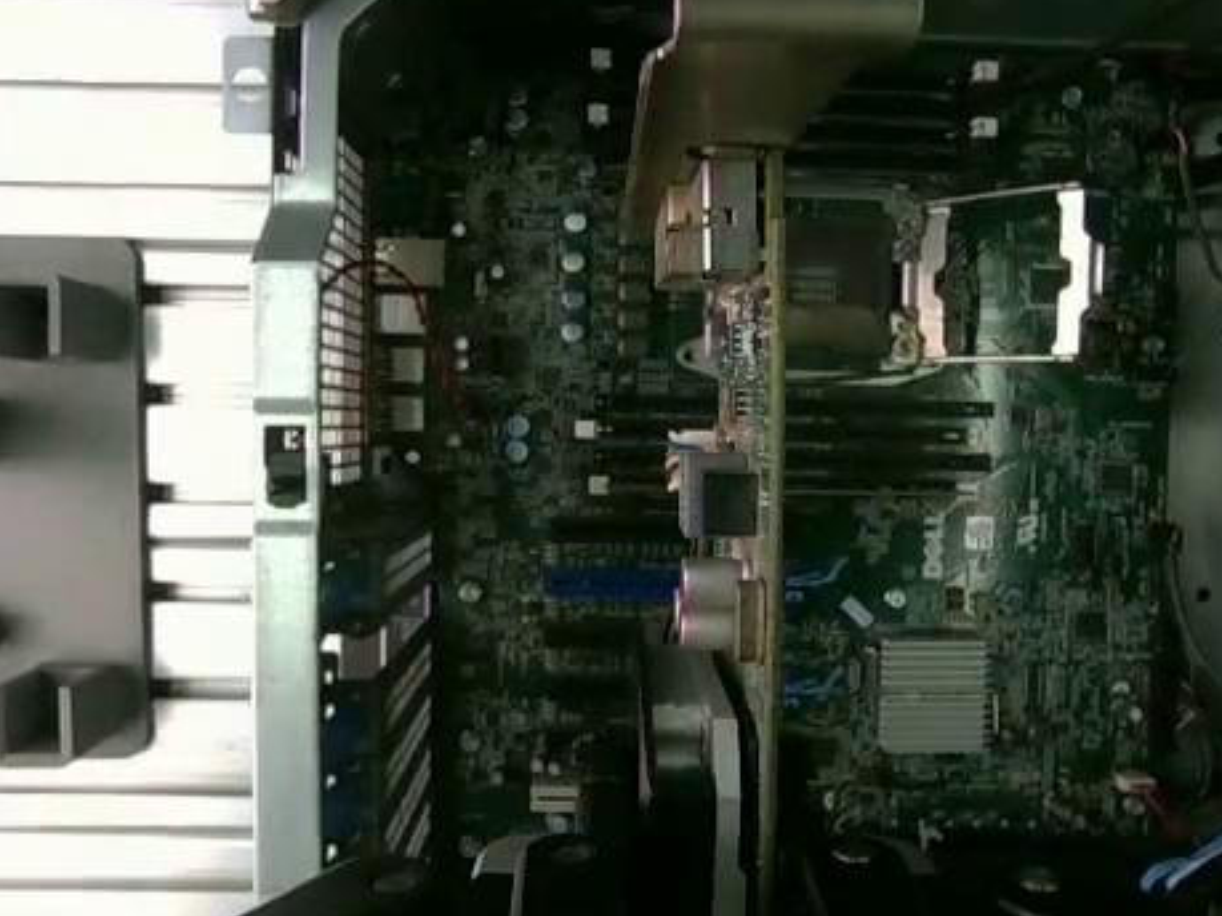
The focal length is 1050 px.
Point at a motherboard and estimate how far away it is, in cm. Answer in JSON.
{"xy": [965, 414], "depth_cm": 40.4}
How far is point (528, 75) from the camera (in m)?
0.396
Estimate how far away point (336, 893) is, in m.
0.098
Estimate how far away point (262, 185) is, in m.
0.414
